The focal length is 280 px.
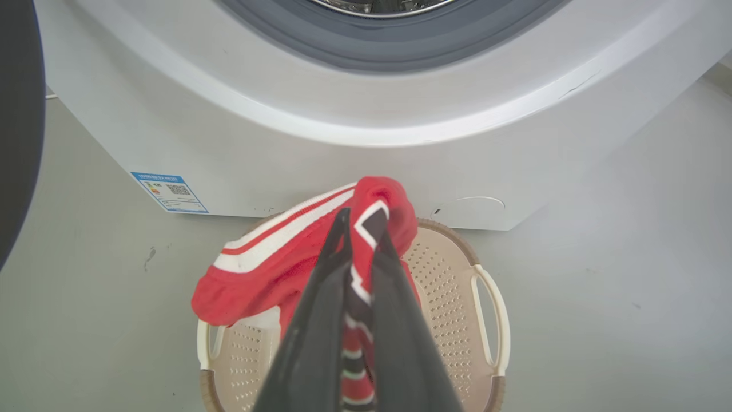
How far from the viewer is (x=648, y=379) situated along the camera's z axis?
426 millimetres

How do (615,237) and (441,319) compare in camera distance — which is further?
(615,237)

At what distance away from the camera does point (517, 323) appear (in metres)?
0.46

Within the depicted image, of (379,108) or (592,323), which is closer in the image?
(379,108)

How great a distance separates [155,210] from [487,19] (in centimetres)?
56.9

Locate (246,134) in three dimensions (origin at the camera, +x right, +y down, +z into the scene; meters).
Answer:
(-0.128, -0.071, 0.307)

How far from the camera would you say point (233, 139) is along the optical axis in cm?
31.5

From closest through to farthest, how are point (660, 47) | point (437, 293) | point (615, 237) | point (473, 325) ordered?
point (660, 47), point (473, 325), point (437, 293), point (615, 237)

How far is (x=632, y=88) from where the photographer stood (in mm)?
248

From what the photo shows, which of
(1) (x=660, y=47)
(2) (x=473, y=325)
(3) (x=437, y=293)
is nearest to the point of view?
(1) (x=660, y=47)

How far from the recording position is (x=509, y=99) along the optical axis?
0.928ft

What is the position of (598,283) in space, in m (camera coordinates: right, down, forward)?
(0.439, 0.159, 0.511)

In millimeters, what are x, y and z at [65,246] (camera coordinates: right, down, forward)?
(-507, 80, 453)

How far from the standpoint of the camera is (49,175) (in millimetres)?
511

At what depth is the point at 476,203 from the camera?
0.43 metres

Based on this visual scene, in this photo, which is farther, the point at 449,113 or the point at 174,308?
the point at 174,308

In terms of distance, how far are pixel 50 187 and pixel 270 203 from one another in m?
0.45

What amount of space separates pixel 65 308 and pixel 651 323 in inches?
38.75

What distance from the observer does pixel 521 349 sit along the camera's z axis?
0.44 meters

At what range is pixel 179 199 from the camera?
434mm

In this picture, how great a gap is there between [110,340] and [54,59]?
38.1 cm

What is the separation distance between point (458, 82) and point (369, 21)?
11.3 cm

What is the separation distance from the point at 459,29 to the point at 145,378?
0.57 metres
